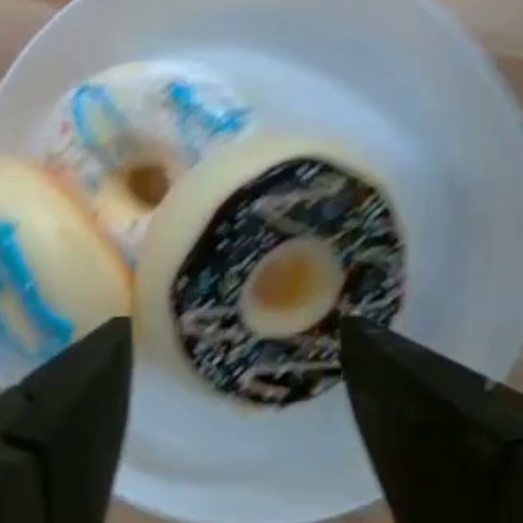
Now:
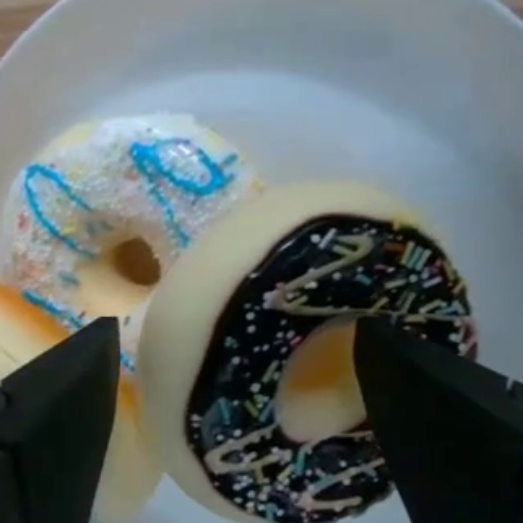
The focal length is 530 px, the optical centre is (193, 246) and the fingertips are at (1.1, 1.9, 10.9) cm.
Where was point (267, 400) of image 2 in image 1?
[237, 284]
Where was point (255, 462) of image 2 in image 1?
[216, 331]
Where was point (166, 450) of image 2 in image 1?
[151, 305]
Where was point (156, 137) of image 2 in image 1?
[192, 80]
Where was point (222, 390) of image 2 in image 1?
[210, 262]
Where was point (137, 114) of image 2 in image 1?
[175, 61]
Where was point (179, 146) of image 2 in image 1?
[209, 91]
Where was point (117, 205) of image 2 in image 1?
[148, 128]
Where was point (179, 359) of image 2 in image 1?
[181, 233]
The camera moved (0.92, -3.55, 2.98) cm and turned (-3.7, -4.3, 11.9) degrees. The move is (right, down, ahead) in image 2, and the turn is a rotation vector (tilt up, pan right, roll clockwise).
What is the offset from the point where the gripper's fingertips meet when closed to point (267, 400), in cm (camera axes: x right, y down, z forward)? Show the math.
In image 1: (237, 284)
Lens distortion: small
With the camera's turn undone = (237, 284) rotated by (3.7, 4.3, -11.9) degrees = (280, 236)
Parallax in y = 236 - 400 = -164 px
Pixels from centre = 236 - 246 = -10 px
Depth = (focal length · move down - pixels from centre · move ahead) / parallax = (530 · (-3.55) - (-10) · 2.98) / (-164) = (-1881.5 - (-29.8)) / (-164) = -1851.7 / (-164) = 11.3 cm
Right of the camera = (x - centre x) · depth / focal length = (267 - 193) · 11.3 / 530 = 1.6 cm
Down from the camera = (y - centre y) · depth / focal length = (400 - 246) · 11.3 / 530 = 3.3 cm
From the fingertips = (right, down, depth) - fingertips = (1.6, 3.3, 11.3) - (1.1, 1.9, 10.9) = (0.5, 1.4, 0.4) cm
Between the fingers? maybe
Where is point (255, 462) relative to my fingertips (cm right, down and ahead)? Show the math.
In image 1: (216, 331)
Lens distortion: small
With the camera's turn undone = (216, 331) rotated by (3.7, 4.3, -11.9) degrees = (269, 286)
Parallax in y = 286 - 462 = -176 px
Pixels from centre = 286 - 246 = 40 px
Depth = (focal length · move down - pixels from centre · move ahead) / parallax = (530 · (-3.55) - 40 · 2.98) / (-176) = (-1881.5 - 119.2) / (-176) = -2000.7 / (-176) = 11.4 cm
Right of the camera = (x - centre x) · depth / focal length = (255 - 193) · 11.4 / 530 = 1.3 cm
Down from the camera = (y - centre y) · depth / focal length = (462 - 246) · 11.4 / 530 = 4.6 cm
From the fingertips = (right, down, depth) - fingertips = (1.3, 4.6, 11.4) - (1.1, 1.9, 10.9) = (0.2, 2.7, 0.5) cm
Between the fingers? no
